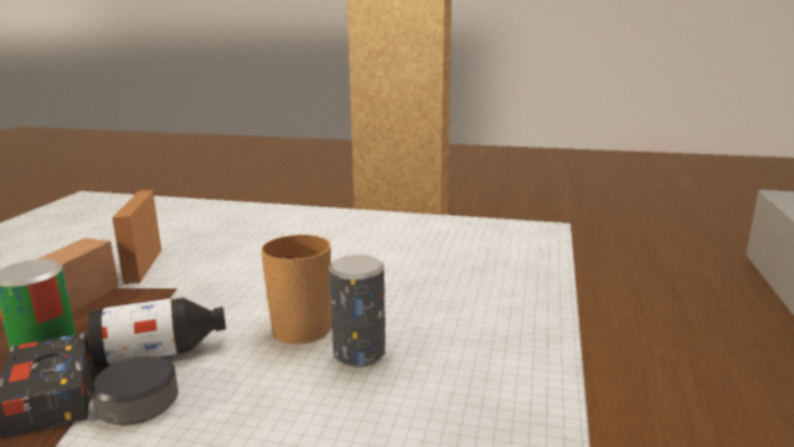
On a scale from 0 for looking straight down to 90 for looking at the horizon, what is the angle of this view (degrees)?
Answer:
roughly 71°
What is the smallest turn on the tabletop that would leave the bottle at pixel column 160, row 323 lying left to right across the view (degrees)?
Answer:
roughly 19°
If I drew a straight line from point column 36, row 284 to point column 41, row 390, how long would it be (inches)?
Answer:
roughly 5.8in
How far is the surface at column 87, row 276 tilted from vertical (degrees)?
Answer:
roughly 0°
